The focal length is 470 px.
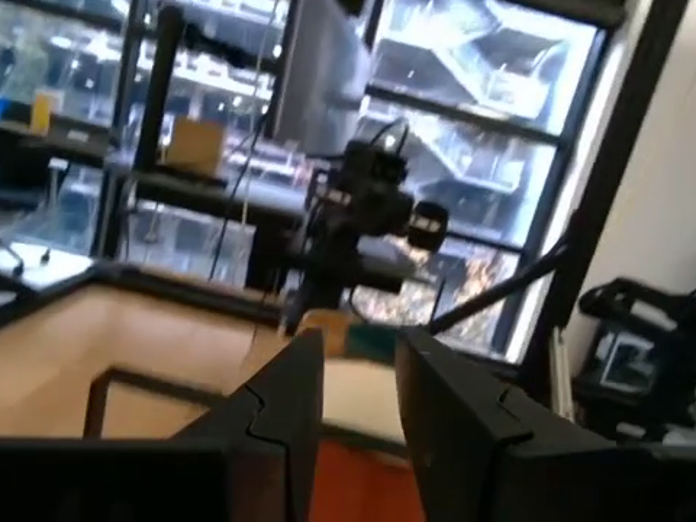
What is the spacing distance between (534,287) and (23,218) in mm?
3189

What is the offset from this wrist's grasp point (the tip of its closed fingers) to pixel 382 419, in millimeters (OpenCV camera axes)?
(12, 55, 112)

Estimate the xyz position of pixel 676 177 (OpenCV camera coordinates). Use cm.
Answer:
(203.3, -51.7, 302.6)

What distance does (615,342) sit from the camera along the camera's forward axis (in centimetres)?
334.4

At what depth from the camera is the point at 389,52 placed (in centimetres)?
323.6

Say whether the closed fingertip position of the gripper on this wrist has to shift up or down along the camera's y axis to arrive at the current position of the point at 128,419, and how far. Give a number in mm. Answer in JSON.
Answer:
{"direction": "down", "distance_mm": 127}

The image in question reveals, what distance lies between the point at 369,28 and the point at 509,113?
1131 millimetres

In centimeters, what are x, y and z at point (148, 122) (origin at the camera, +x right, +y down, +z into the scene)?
(-46.4, -32.1, 106.3)

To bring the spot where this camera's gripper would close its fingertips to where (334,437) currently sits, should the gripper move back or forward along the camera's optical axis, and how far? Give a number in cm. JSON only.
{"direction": "forward", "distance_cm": 9.6}

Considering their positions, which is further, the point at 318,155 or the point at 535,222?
the point at 535,222

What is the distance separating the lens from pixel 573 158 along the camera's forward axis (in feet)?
10.916

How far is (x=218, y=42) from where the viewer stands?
1171mm

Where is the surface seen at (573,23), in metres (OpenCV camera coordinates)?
(1.486, -1.569, 3.195)

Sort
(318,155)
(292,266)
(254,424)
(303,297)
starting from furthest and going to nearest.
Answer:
(318,155), (292,266), (303,297), (254,424)

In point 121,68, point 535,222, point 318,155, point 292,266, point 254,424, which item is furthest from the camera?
point 535,222

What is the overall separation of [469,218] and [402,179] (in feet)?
9.633

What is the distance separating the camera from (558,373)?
709 millimetres

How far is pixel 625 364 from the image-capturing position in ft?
11.027

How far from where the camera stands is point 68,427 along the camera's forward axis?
1.267 ft

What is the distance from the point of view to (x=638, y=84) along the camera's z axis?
2.227ft

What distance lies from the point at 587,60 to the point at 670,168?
0.903 metres

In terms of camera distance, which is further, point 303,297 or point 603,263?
point 603,263

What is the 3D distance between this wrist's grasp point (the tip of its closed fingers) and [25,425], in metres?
0.397

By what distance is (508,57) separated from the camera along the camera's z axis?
3.254 metres

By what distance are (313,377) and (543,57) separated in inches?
146.16

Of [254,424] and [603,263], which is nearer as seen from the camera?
[254,424]
